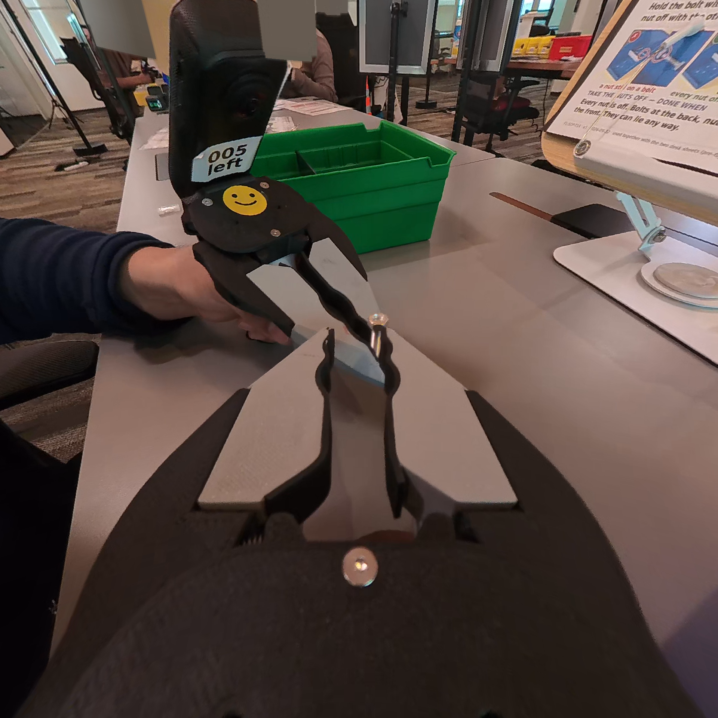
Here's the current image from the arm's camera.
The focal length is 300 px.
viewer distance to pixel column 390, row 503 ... 7.0 inches
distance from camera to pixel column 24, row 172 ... 133.2 inches
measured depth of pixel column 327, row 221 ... 8.1 inches
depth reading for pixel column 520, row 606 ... 1.8 inches
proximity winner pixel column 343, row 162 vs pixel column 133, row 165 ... pixel column 343, row 162
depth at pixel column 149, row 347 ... 11.4 inches
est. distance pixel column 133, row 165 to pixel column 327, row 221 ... 32.6 inches
